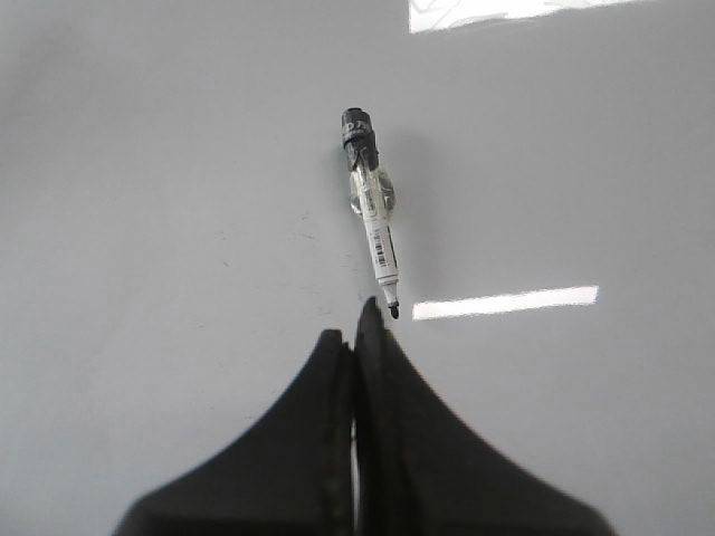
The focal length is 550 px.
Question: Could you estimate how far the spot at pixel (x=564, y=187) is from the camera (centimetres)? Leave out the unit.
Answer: 36.7

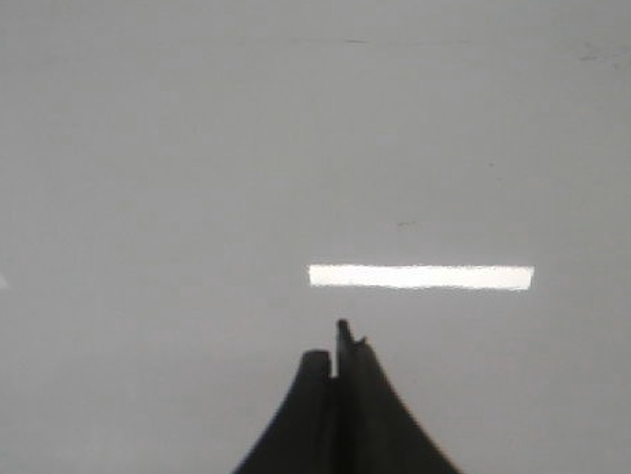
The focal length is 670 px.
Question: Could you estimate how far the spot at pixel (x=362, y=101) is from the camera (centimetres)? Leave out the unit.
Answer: 34.8

